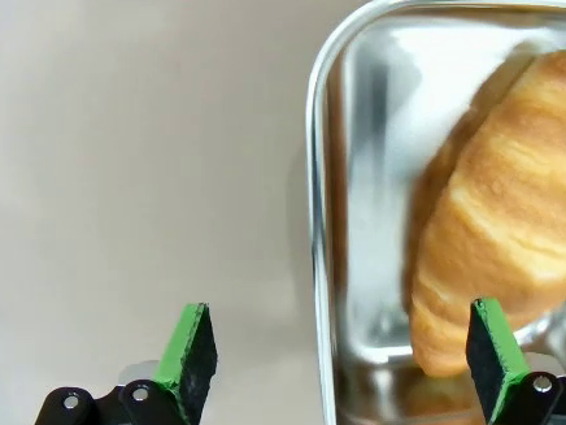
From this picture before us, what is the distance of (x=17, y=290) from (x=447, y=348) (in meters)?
0.21

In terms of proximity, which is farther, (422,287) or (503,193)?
(422,287)

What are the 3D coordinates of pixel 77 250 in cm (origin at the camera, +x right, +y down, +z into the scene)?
(-9.7, 1.9, 20.8)

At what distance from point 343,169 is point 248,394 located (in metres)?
0.14

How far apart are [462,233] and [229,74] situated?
0.323 ft

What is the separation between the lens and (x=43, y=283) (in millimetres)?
221

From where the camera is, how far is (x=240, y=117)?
172mm

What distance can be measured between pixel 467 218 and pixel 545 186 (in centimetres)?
2.8

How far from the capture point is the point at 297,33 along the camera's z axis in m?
0.15

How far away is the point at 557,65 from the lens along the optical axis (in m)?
0.13

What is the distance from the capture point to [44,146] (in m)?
0.18

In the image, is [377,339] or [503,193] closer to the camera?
[503,193]

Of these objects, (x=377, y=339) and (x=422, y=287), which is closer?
(x=422, y=287)

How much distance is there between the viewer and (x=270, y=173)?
7.21 inches

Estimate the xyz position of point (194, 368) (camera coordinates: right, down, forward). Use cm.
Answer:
(-2.3, 4.0, 11.5)

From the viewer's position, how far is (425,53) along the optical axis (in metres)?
0.15

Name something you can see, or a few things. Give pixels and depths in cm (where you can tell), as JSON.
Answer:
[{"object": "container", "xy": [317, 190]}, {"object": "bread", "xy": [514, 217], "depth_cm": 13.6}]

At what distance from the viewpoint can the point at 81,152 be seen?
0.18 metres
